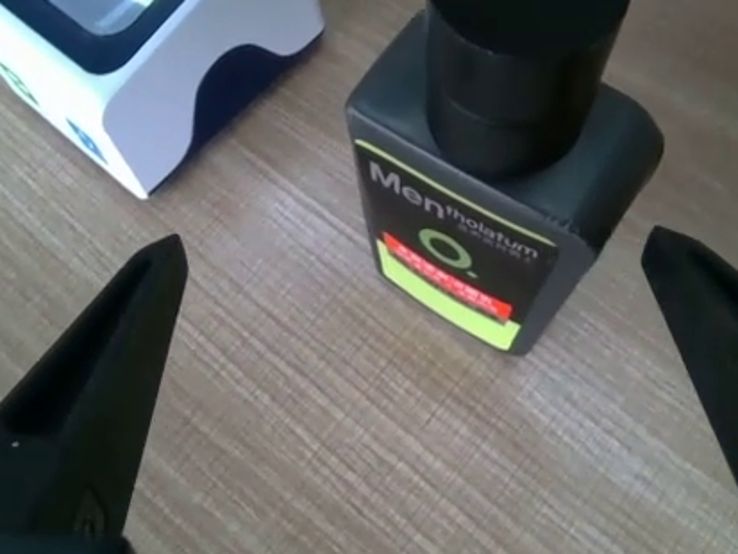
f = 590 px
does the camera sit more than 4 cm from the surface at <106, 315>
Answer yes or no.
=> Yes
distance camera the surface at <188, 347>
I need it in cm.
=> 21.5 cm or so.
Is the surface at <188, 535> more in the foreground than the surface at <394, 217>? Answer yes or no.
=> No
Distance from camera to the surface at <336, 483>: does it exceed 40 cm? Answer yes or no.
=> No
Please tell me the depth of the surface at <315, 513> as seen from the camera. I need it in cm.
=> Approximately 19.2 cm.
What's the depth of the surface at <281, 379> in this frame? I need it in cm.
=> Roughly 20.9 cm.
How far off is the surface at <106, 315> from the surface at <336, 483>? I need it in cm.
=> My estimate is 12.1 cm.
